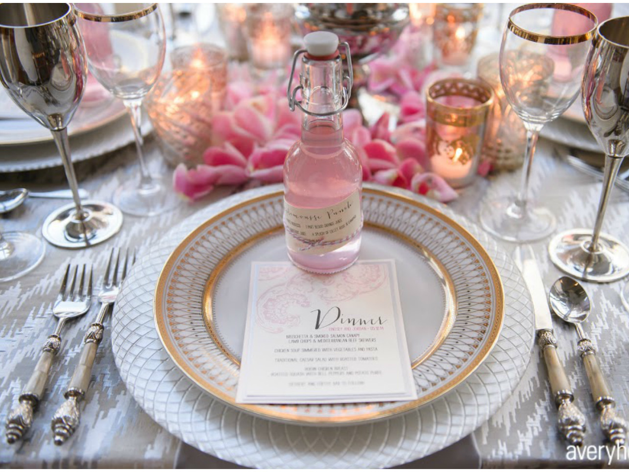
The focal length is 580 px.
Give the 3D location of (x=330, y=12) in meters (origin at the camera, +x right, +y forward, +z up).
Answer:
(0.03, 0.94, 0.36)

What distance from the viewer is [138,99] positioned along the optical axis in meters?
0.81

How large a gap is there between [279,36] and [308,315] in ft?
2.32

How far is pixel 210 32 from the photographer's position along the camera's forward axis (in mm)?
1314

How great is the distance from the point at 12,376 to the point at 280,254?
322 millimetres

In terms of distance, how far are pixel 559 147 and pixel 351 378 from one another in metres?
0.61

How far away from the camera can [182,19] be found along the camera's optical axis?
1.37m

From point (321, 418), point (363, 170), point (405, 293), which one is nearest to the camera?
point (321, 418)

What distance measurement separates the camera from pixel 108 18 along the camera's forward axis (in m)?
0.71

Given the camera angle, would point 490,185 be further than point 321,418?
Yes

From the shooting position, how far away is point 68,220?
0.85 meters

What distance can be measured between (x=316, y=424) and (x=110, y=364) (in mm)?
251

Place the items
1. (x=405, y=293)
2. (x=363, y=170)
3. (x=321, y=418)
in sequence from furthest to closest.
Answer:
(x=363, y=170) → (x=405, y=293) → (x=321, y=418)

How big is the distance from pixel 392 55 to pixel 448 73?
0.17 metres

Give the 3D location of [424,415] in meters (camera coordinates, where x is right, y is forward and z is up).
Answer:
(0.10, 0.53, -0.16)

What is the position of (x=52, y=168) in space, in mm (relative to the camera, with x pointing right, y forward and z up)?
(-420, 946, 108)

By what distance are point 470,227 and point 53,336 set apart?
0.50 metres

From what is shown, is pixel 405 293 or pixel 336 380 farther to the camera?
pixel 405 293

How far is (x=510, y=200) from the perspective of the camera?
2.81 ft

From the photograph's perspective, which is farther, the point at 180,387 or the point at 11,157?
the point at 11,157

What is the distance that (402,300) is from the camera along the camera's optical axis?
0.66m

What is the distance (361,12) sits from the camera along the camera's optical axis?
3.05 feet

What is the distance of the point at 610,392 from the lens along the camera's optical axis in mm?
563
